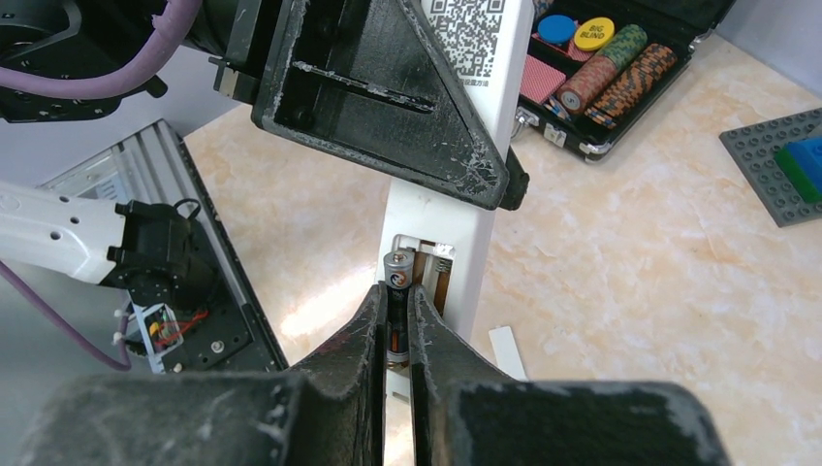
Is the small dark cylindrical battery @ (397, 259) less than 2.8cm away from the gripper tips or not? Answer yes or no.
Yes.
